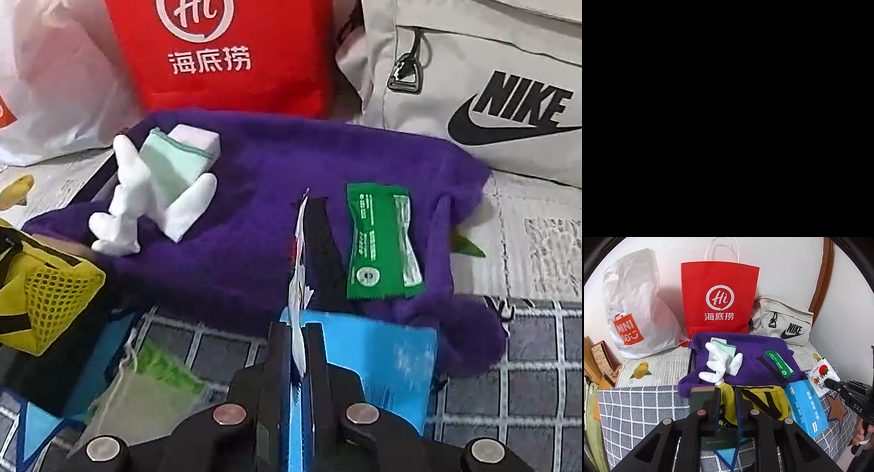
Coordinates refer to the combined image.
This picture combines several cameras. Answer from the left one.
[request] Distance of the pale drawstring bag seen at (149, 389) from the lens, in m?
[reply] 0.231 m
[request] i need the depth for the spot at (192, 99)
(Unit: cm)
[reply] 43.5 cm
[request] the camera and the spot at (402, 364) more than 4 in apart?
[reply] yes
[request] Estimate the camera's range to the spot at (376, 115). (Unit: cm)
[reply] 38.1 cm
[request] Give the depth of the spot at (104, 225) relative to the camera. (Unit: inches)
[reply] 13.2 in
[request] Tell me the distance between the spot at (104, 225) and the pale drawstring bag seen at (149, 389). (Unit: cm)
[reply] 16.9 cm
